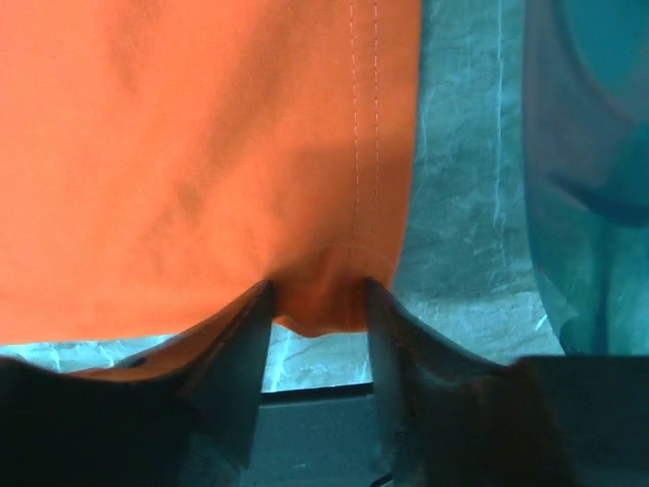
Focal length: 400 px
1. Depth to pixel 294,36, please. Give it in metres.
0.104
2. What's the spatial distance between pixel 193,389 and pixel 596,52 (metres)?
0.127
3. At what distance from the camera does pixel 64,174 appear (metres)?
0.127
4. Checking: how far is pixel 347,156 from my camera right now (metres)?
0.123
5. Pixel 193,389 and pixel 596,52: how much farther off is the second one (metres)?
0.043
